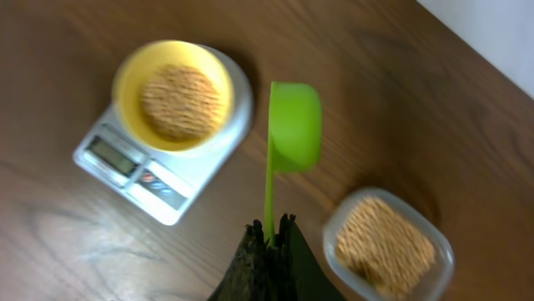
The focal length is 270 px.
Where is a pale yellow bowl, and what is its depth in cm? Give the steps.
Pixel: (175, 53)
Endpoints: (121, 120), (225, 68)
Apparent size = √((225 - 121)² + (120 - 68)²) = 116 px
Real size ≈ 12.1 cm
Depth = focal length × real size / apparent size = 270 × 12.1 / 116 = 28.2 cm
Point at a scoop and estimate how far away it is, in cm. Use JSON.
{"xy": [295, 115], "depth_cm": 11.6}
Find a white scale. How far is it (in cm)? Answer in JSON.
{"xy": [160, 179], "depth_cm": 34.5}
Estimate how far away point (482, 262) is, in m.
0.42
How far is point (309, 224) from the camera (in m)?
0.39
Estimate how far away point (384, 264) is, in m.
0.35
